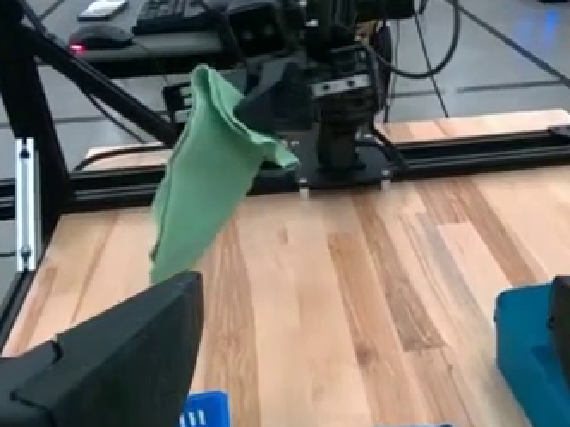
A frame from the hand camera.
Of the spot at (103, 31) and the spot at (158, 306), the more remote from the camera is the spot at (103, 31).
Measured from the camera, the closer of the spot at (503, 175) and the spot at (237, 273) is the spot at (237, 273).
From the lens, the spot at (539, 54) is about 361.3 centimetres away.
Seen from the camera, the spot at (97, 38) lies at a depth of 110.8 centimetres.
The camera sees the spot at (278, 0) at a depth of 45.7 centimetres.
